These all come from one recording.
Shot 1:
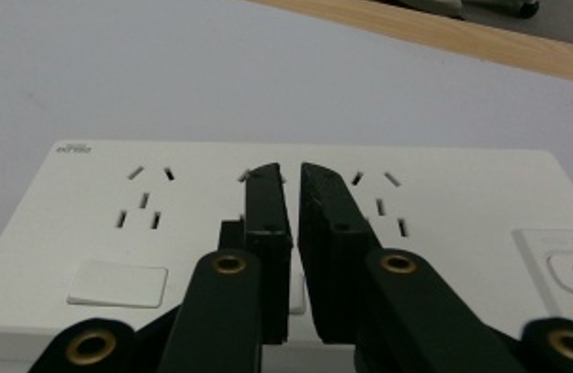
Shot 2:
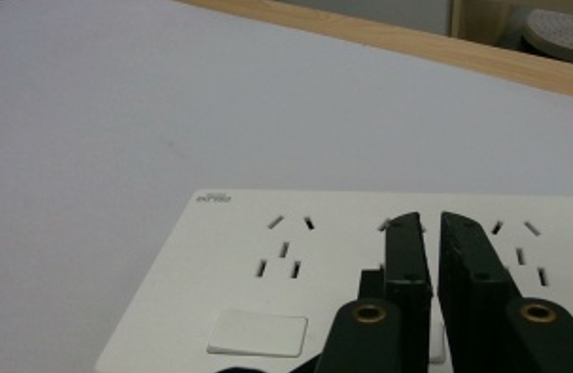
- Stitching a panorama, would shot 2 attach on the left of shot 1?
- yes
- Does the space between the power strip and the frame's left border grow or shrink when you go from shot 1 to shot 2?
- grow
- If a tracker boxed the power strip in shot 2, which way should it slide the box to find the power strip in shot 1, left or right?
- left
